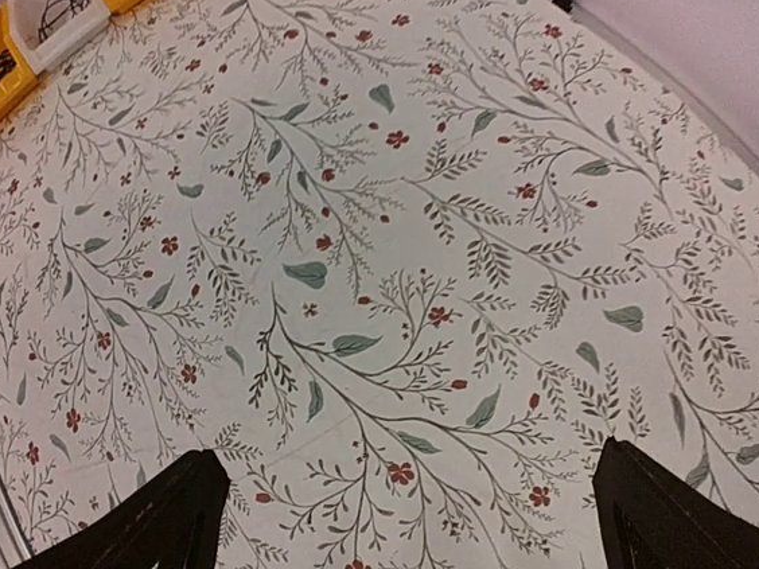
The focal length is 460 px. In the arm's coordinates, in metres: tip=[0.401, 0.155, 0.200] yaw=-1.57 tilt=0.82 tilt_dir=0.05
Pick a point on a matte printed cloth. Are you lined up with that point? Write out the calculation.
Matte printed cloth: pixel (347, 225)
Where the gripper would land, going straight down: (425, 440)
Offset right in the picture: about -0.051 m
Offset up in the picture: about 0.150 m
Picture right, in the arm's axes = (cos(yaw), sin(yaw)) = (cos(-1.57), sin(-1.57)) = (0.001, -1.000)
Picture up, in the arm's axes = (-sin(yaw), cos(yaw)) = (1.000, 0.001)
Move = offset right * picture right + offset up * picture up = -0.051 * (0.001, -1.000) + 0.150 * (1.000, 0.001) = (0.150, 0.051) m
Goal = tip + move = (0.401, 0.155) + (0.150, 0.051) = (0.551, 0.206) m
Distance to move = sqrt(0.150^2 + 0.051^2) = 0.158 m
Lined up (within 0.02 m)? 0.158 >= 0.02, so no
